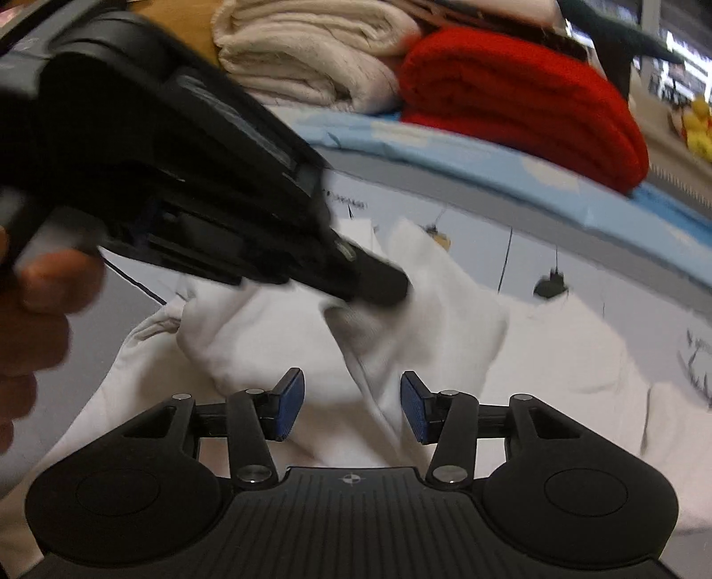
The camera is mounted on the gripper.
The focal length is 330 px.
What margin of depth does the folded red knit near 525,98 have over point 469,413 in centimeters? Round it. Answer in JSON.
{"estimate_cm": 41}

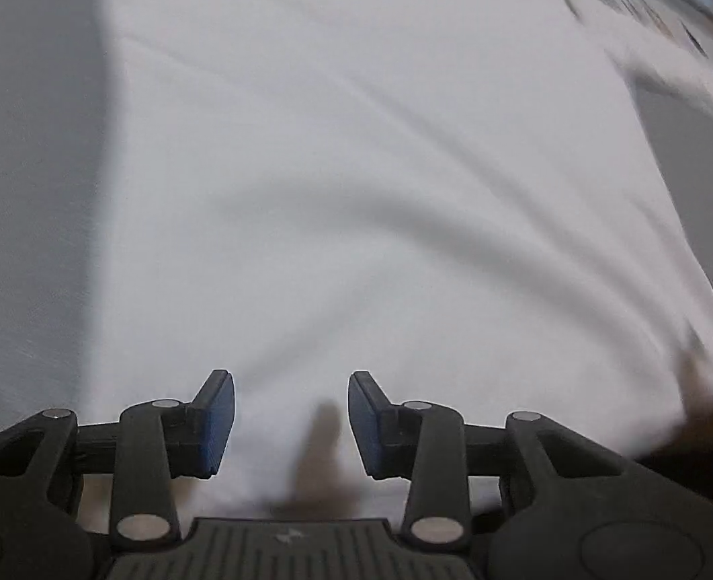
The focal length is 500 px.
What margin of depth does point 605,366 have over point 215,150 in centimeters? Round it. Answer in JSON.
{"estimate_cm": 5}

